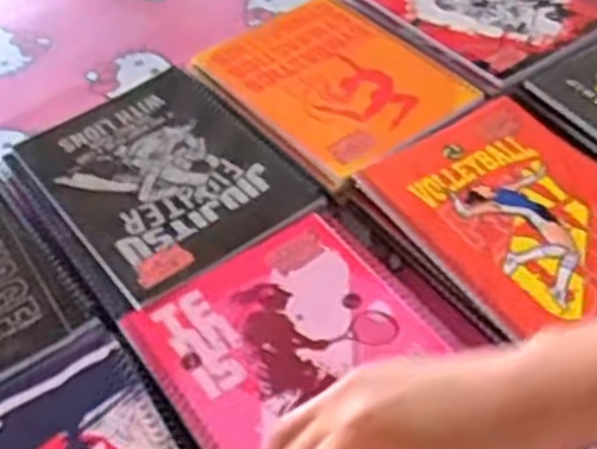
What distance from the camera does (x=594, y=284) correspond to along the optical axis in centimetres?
52.9

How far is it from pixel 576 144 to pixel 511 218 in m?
0.102

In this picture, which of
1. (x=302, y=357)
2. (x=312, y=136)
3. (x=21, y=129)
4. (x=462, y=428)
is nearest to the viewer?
(x=462, y=428)

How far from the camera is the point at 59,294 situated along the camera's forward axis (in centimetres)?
54.7

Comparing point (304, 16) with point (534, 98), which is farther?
point (304, 16)

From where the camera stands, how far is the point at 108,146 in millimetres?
644

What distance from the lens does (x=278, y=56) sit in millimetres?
706

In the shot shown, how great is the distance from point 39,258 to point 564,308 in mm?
339

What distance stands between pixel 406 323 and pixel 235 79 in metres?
0.272

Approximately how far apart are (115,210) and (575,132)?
34.4cm

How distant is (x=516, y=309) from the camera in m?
0.517

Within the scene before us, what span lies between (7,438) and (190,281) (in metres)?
0.140

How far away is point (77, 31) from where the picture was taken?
2.648 ft

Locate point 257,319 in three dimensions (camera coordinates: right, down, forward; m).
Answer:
(-0.024, 0.058, 0.528)

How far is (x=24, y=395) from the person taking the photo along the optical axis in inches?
19.64

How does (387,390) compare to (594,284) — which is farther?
(594,284)

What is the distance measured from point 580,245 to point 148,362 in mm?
285

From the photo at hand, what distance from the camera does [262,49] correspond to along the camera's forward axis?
71.5cm

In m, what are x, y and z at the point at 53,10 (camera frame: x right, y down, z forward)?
(-0.240, -0.211, 0.832)

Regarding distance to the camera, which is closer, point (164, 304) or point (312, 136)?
point (164, 304)

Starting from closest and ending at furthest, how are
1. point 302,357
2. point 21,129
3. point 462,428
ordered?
point 462,428, point 302,357, point 21,129

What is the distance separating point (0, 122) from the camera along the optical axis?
0.721 m

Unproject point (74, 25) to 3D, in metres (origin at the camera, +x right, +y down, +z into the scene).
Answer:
(-0.215, -0.191, 0.815)
